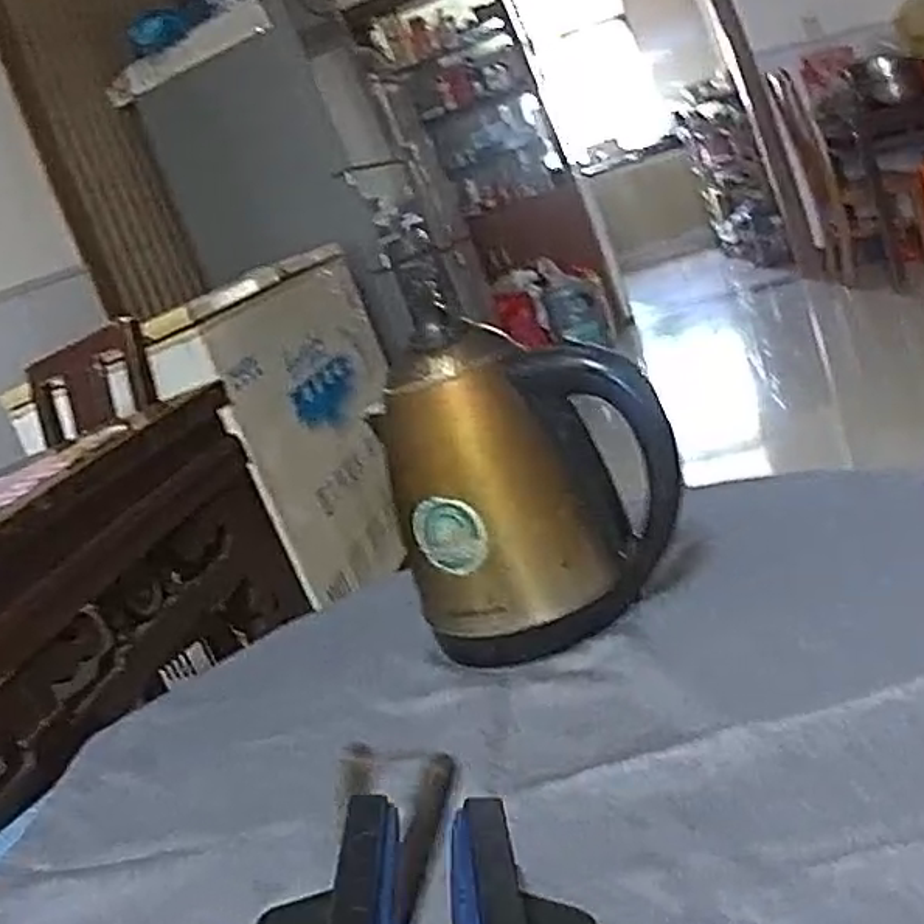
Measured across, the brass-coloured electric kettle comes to 0.19 m.
